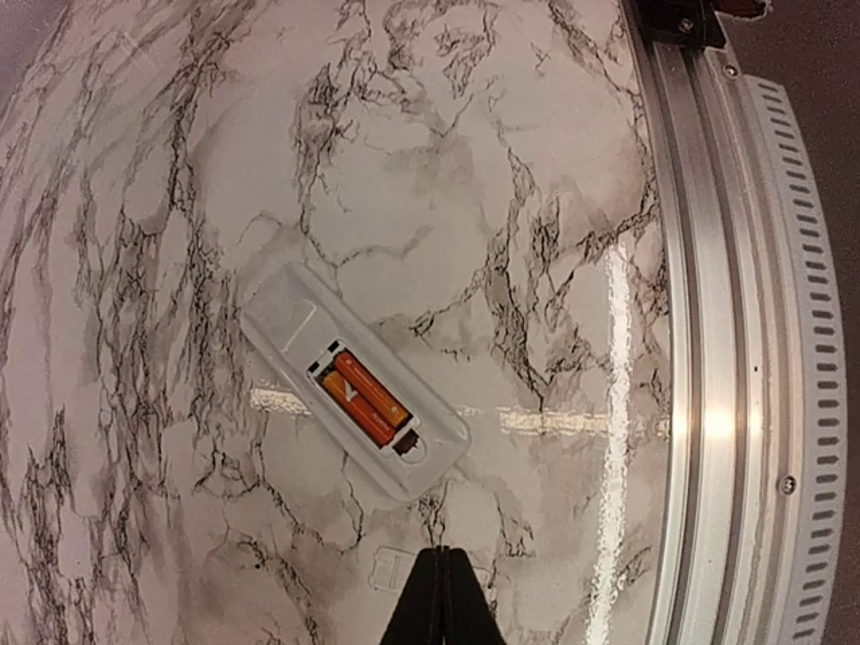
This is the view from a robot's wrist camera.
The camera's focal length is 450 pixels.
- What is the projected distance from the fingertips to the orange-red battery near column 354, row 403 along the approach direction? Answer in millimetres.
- 109mm forward.
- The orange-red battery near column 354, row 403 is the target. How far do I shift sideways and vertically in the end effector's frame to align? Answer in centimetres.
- Go 4.0cm to the left and 2.6cm down.
